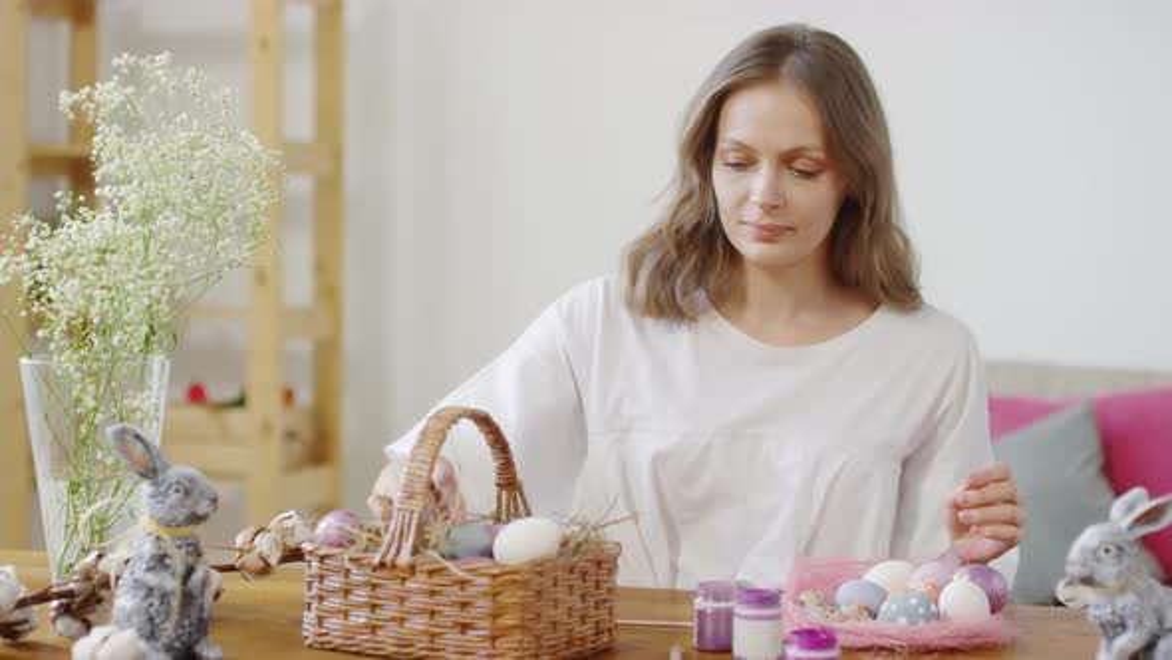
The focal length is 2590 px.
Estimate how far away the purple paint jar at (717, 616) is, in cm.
220.1
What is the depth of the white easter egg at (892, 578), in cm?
229.6
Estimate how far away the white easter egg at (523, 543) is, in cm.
211.6
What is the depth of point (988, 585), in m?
2.331
